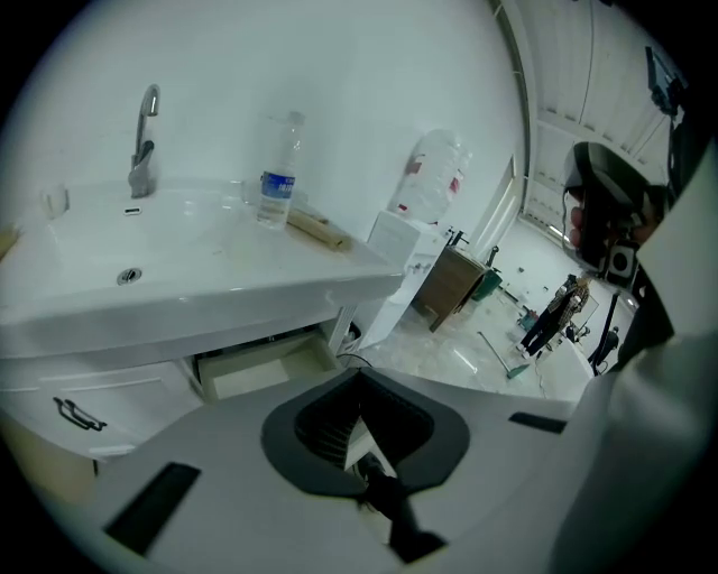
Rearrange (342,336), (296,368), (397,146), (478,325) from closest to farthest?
(296,368) → (342,336) → (397,146) → (478,325)

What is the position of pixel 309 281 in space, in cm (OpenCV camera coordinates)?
(-5.4, -0.5, 17.8)

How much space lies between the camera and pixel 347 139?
1.676ft

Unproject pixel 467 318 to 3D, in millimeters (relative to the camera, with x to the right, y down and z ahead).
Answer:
(1493, 451, 2090)

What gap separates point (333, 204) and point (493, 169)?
185.6 cm

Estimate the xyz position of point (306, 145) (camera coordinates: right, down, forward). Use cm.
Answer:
(-17.6, -47.3, 45.4)

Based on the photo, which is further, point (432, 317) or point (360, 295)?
point (432, 317)

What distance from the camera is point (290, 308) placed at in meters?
0.18

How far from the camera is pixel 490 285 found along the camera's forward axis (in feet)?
8.51

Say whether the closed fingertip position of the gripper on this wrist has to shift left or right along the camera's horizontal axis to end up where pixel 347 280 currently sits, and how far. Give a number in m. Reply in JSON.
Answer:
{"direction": "left", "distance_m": 0.024}

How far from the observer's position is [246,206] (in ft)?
1.26

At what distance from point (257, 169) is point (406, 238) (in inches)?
25.25

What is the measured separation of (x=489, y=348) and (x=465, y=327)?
424 mm

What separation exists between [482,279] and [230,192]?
194.2cm

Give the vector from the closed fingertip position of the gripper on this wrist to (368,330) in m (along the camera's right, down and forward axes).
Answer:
(0.046, 0.206, 0.871)

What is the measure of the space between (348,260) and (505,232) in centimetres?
492.6

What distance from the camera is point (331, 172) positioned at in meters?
0.57

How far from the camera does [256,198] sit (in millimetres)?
402

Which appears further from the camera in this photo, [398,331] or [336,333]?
[398,331]

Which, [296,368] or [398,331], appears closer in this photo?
[296,368]

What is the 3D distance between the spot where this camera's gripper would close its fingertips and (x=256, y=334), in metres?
0.22

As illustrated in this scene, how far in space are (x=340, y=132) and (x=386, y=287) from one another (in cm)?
59.9

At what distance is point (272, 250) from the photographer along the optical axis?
254 millimetres

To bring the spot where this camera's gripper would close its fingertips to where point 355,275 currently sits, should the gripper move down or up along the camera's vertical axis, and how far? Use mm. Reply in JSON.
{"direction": "up", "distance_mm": 68}

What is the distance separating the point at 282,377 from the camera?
1.083ft

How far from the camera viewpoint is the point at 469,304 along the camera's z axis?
2.52 metres

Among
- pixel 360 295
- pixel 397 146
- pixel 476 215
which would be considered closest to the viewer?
pixel 360 295
